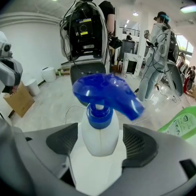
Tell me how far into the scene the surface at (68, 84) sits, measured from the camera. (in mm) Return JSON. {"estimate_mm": 1668}
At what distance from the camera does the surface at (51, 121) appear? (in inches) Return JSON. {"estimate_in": 32.4}
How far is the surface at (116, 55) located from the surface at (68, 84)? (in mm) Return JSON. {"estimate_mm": 2186}
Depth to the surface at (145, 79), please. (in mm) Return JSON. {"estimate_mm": 832}
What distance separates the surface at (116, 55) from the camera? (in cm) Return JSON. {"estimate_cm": 202.7}
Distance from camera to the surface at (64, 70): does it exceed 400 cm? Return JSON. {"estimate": false}
